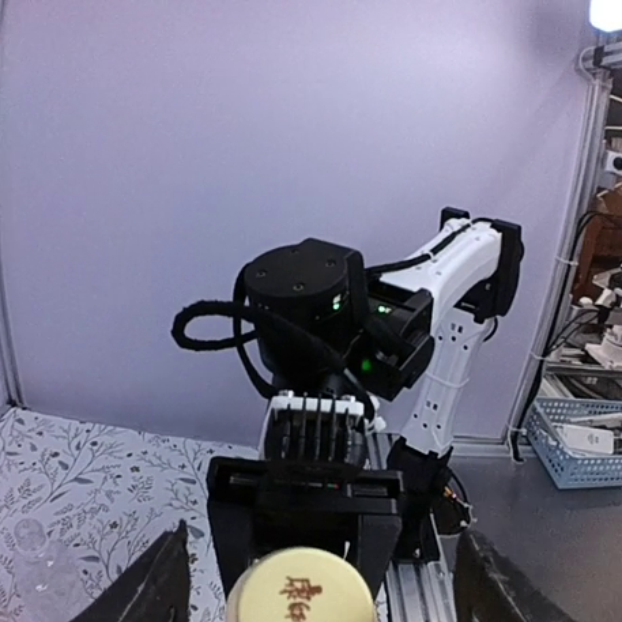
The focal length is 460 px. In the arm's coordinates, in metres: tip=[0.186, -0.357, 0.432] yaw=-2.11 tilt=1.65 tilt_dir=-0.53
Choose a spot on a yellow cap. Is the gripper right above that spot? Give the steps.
Yellow cap: pixel (302, 598)
Where the gripper would land: (320, 562)
Gap right in the image ~ -0.003 m
Gap up in the image ~ -0.008 m
Image right, in the arm's axes = (cos(yaw), sin(yaw)) = (cos(-2.11), sin(-2.11)) = (-0.513, -0.858)
Image up, in the arm's axes = (-sin(yaw), cos(yaw)) = (0.858, -0.513)
Move = gap right * image right + gap up * image up = -0.003 * (-0.513, -0.858) + (-0.008) * (0.858, -0.513) = (-0.005, 0.007) m
New position = tip + move = (0.186, -0.357) + (-0.005, 0.007) = (0.181, -0.350) m
Distance to move = sqrt((-0.005)**2 + 0.007**2) = 0.009 m
Lined up (within 0.02 m)? 0.009 < 0.02, so yes
